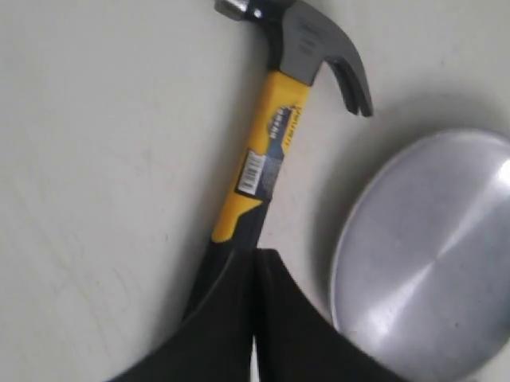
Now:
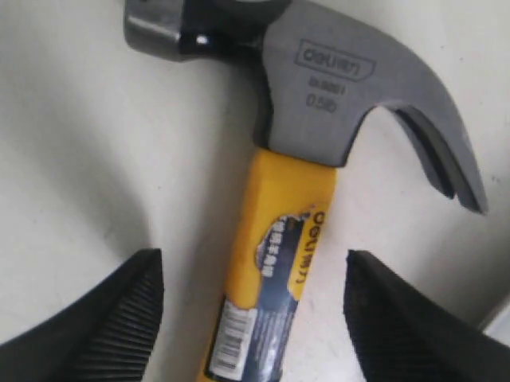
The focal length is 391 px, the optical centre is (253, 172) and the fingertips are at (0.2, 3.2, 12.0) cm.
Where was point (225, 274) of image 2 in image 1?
[249, 139]
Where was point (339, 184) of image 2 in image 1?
[308, 95]
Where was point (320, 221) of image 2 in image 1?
[299, 113]
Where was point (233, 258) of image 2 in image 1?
[255, 128]
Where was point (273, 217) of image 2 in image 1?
[278, 106]
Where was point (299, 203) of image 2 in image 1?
[290, 100]
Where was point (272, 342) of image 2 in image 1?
[271, 175]
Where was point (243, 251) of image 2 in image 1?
[261, 123]
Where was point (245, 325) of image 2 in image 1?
[259, 163]
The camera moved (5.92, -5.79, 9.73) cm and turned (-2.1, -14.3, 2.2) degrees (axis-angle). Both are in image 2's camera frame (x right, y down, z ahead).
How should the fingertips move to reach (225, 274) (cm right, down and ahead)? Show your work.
Match in image 1: (249, 139)
Lens distortion: small
Without the rotation = (249, 139) rotated by (2.1, 14.3, -2.2) degrees = (347, 122)
Parallax in y = 122 − 274 = -152 px
Pixels from centre = 122 − 172 = -50 px
Depth = (focal length × move down − pixels from centre × move ahead) ÷ parallax = (391 × (-5.79) − (-50) × 9.73) ÷ (-152) = (-2263.89 − (-486.5)) ÷ (-152) = -1777.39 ÷ (-152) = 11.7 cm
Right of the camera = (x − centre x) × depth ÷ focal length = (225 − 253) × 11.7 ÷ 391 = -0.8 cm
Down from the camera = (y − centre y) × depth ÷ focal length = (274 − 172) × 11.7 ÷ 391 = 3.1 cm
Offset = (right, down, depth) − fingertips = (-0.8, 3.1, 11.7) − (0.2, 3.2, 12.0) = (-1.0, -0.1, -0.3) cm
Is that point where the fingertips would close? yes
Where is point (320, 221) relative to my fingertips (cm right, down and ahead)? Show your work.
Match in image 1: (299, 113)
Lens distortion: small
Without the rotation = (299, 113) rotated by (2.1, 14.3, -2.2) degrees = (401, 90)
Parallax in y = 90 − 221 = -131 px
Pixels from centre = 90 − 172 = -82 px
Depth = (focal length × move down − pixels from centre × move ahead) ÷ parallax = (391 × (-5.79) − (-82) × 9.73) ÷ (-131) = (-2263.89 − (-797.86)) ÷ (-131) = -1466.03 ÷ (-131) = 11.2 cm
Right of the camera = (x − centre x) × depth ÷ focal length = (320 − 253) × 11.2 ÷ 391 = 1.9 cm
Down from the camera = (y − centre y) × depth ÷ focal length = (221 − 172) × 11.2 ÷ 391 = 1.4 cm
Offset = (right, down, depth) − fingertips = (1.9, 1.4, 11.2) − (0.2, 3.2, 12.0) = (1.7, -1.8, -0.8) cm
Is that point where the fingertips would close? no
